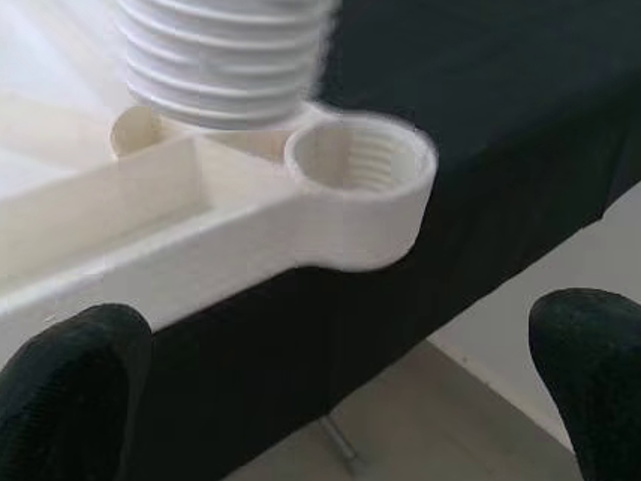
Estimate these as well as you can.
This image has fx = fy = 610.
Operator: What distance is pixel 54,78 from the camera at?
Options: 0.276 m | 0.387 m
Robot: 0.276 m
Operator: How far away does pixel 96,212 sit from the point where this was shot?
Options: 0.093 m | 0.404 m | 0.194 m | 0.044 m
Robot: 0.194 m
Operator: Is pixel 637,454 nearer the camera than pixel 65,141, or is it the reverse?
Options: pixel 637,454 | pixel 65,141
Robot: pixel 637,454
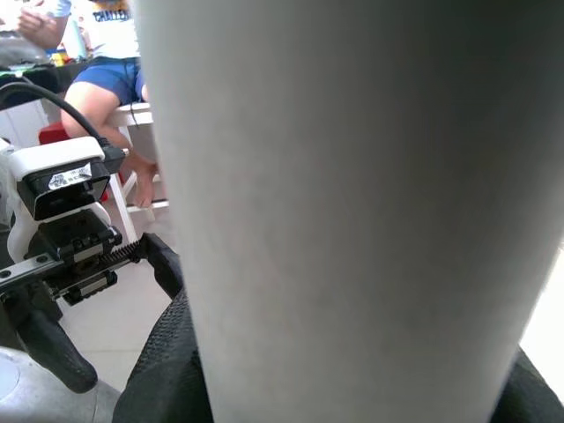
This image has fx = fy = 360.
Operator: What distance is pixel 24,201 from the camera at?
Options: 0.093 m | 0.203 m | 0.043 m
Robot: 0.203 m
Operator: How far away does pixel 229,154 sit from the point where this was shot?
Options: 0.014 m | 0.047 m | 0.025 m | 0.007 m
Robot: 0.047 m
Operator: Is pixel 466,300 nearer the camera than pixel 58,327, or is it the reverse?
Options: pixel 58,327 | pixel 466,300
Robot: pixel 466,300
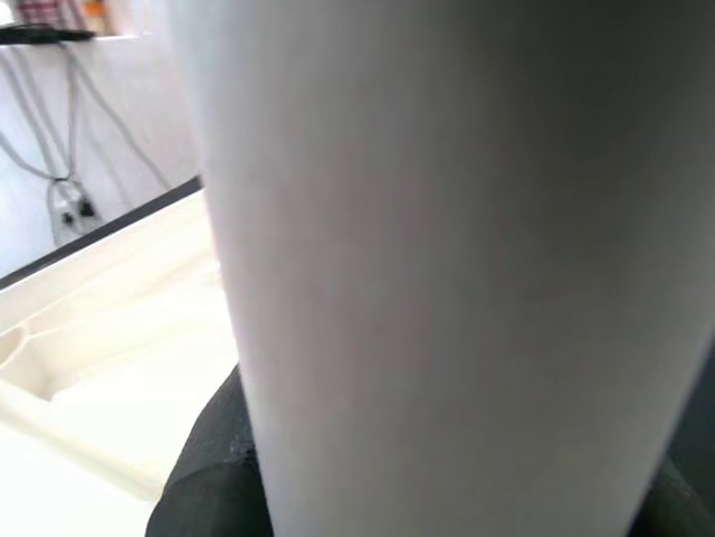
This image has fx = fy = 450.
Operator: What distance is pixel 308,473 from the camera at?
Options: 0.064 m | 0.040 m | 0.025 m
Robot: 0.064 m
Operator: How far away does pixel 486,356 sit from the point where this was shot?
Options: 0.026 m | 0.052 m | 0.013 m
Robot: 0.052 m
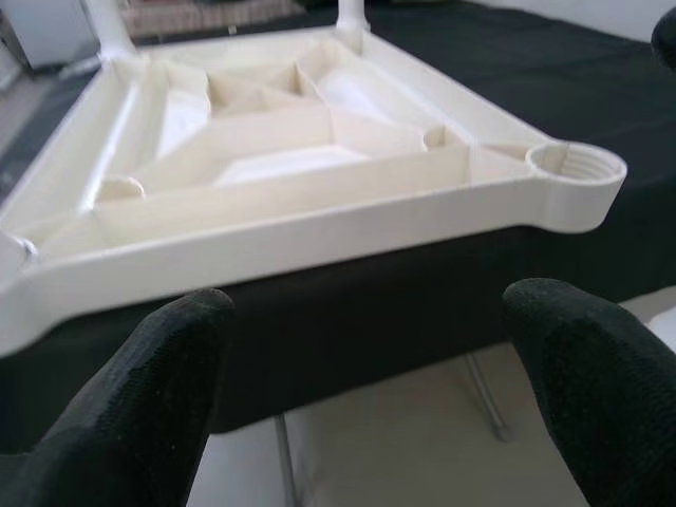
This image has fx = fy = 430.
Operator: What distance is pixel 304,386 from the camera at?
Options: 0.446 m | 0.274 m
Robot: 0.274 m
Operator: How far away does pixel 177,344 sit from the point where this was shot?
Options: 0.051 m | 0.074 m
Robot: 0.074 m
